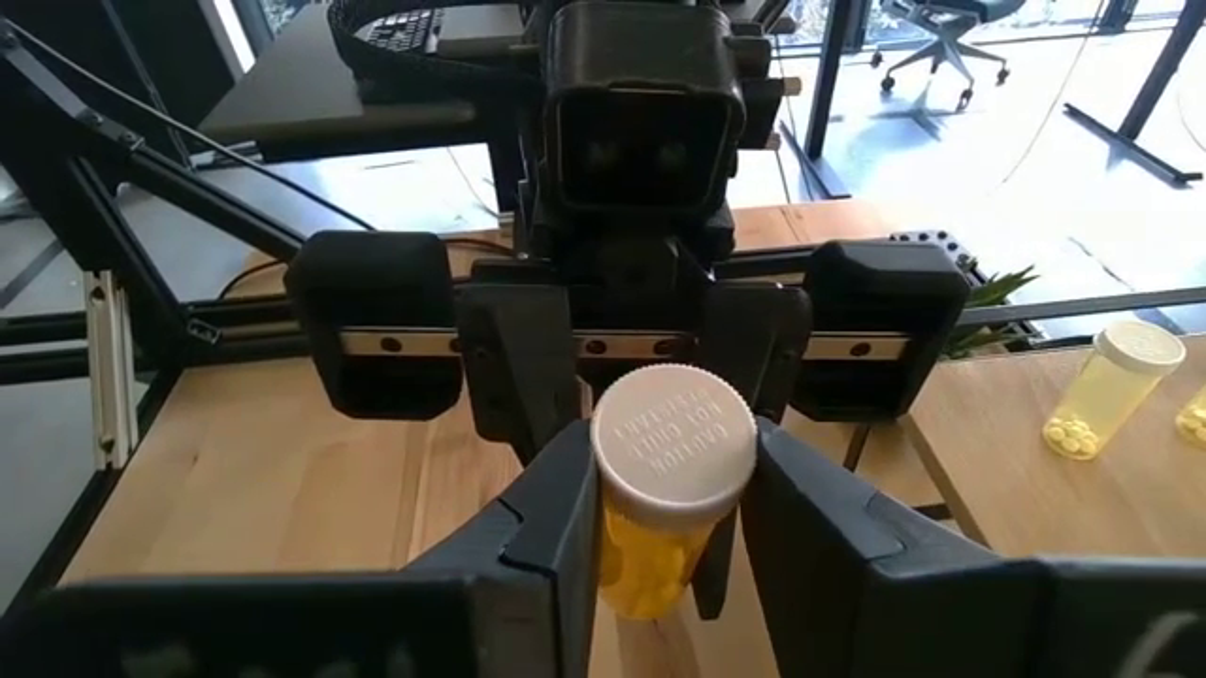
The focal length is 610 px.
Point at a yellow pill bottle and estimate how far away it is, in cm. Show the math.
Position in the image: (1137, 356)
Opposite edges: (1050, 447), (1157, 328)
Apparent size = √((1157 − 1050)² + (447 − 328)²) = 160 px
Real size ≈ 6.5 cm
Distance = focal length × real size / apparent size = 610 × 6.5 / 160 = 24.8 cm
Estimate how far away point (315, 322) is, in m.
0.160
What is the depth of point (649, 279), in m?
0.166
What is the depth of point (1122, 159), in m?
2.471
